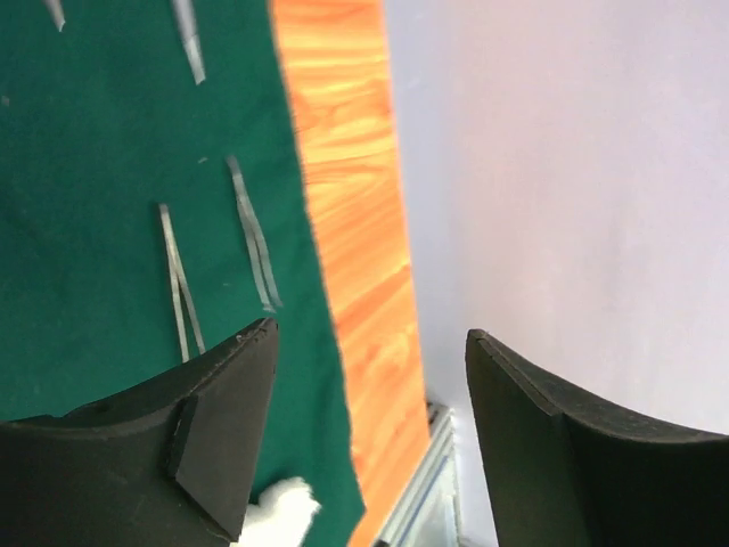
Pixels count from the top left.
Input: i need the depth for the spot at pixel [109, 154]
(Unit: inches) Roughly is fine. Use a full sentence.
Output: From where the picture was taken, the spot at pixel [109, 154] is about 8 inches away.
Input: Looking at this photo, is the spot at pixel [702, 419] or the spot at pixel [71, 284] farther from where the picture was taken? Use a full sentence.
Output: Comparing how far the spot at pixel [702, 419] and the spot at pixel [71, 284] are from the camera, the farther is the spot at pixel [702, 419].
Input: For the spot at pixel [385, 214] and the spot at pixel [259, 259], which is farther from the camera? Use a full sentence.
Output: In terms of distance to the camera, between the spot at pixel [385, 214] and the spot at pixel [259, 259] the larger belongs to the spot at pixel [385, 214].
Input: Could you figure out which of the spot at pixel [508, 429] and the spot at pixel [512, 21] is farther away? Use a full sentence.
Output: Between the spot at pixel [508, 429] and the spot at pixel [512, 21], the greater distance from the camera belongs to the spot at pixel [512, 21].
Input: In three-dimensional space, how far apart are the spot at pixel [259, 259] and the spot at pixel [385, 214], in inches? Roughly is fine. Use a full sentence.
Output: Taking depth into account, the spot at pixel [259, 259] and the spot at pixel [385, 214] are 7 inches apart.
